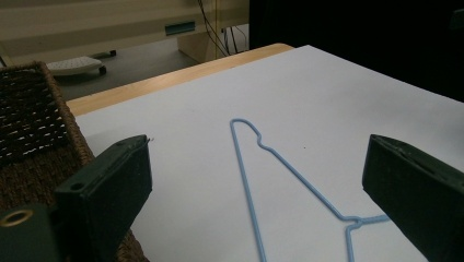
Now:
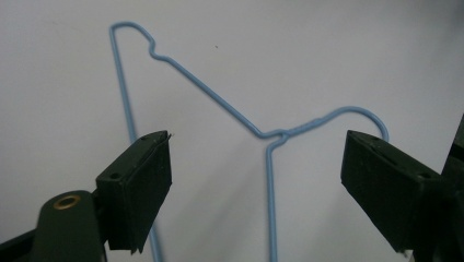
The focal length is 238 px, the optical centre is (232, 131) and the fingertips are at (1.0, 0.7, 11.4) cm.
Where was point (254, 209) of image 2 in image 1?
out of view
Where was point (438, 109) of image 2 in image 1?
out of view
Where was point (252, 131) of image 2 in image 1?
[334, 213]
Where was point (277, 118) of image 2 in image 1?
[353, 207]
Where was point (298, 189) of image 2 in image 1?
out of view
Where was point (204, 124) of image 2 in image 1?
[298, 203]
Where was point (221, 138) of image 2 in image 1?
[311, 214]
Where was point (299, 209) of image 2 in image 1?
out of view
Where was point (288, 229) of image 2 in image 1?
out of view
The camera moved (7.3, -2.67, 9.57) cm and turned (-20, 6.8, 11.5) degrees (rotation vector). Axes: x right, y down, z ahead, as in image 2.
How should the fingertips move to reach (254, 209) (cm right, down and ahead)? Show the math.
In image 1: out of view, so can't triangulate
Estimated depth: about 16.8 cm
Right of the camera = (x - centre x) * depth / focal length = (254 - 232) * 16.8 / 238 = 1.6 cm
Down from the camera = (y - centre y) * depth / focal length = (209 - 131) * 16.8 / 238 = 5.5 cm
From the fingertips = (right, down, depth) - fingertips = (1.6, 5.5, 16.8) - (1.0, 0.7, 11.4) = (0.6, 4.8, 5.4) cm
Between the fingers? no
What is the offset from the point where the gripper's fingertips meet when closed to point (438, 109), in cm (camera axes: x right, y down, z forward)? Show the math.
In image 1: out of view, so can't triangulate
Estimated depth: about 21.0 cm
Right of the camera: about 18.4 cm
Down from the camera: about -1.9 cm
From the fingertips = (right, down, depth) - fingertips = (18.4, -1.9, 21.0) - (1.0, 0.7, 11.4) = (17.4, -2.6, 9.6) cm
Between the fingers? no
